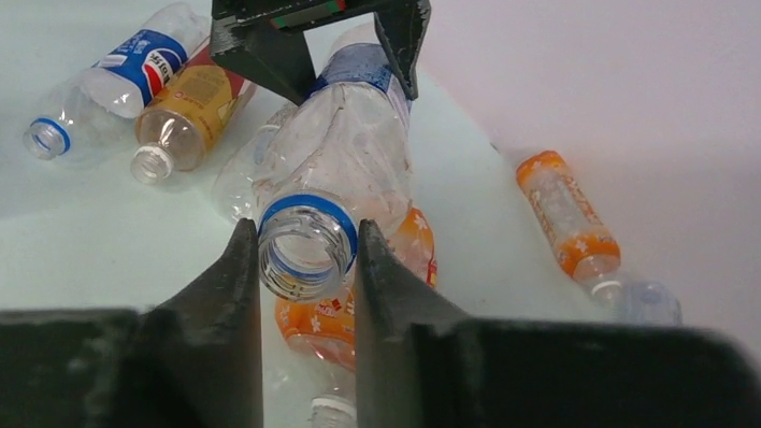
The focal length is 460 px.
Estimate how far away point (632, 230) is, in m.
0.592
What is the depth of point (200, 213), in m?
0.388
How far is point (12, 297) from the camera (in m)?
0.287
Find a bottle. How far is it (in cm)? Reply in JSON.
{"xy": [181, 124], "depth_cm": 37.2}
